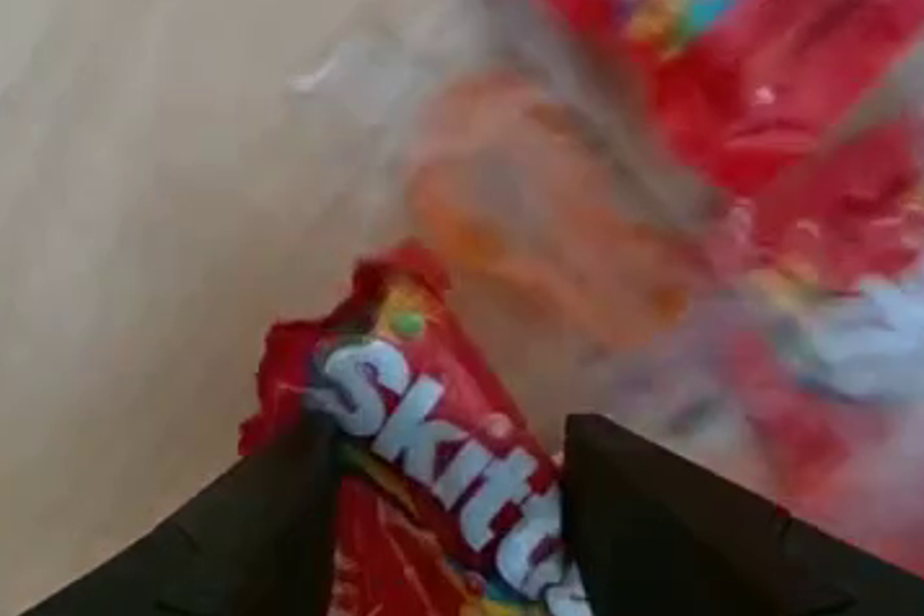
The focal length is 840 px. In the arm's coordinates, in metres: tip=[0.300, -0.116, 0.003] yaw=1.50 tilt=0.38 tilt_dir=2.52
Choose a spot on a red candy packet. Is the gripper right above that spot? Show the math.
Red candy packet: pixel (438, 534)
Where the gripper would land: (446, 454)
Error right in the picture ≈ -0.004 m
Error up in the picture ≈ -0.007 m
Picture right, in the arm's axes = (cos(yaw), sin(yaw)) = (cos(1.50), sin(1.50)) = (0.071, 0.997)
Picture up, in the arm's axes = (-sin(yaw), cos(yaw)) = (-0.997, 0.071)
Move = error right * picture right + error up * picture up = -0.004 * (0.071, 0.997) + (-0.007) * (-0.997, 0.071) = (0.007, -0.004) m
Target = tip + move = (0.300, -0.116) + (0.007, -0.004) = (0.307, -0.120) m
Distance to move = sqrt(0.007^2 + (-0.004)^2) = 0.008 m
Lined up (within 0.02 m)? 0.008 < 0.02, so yes
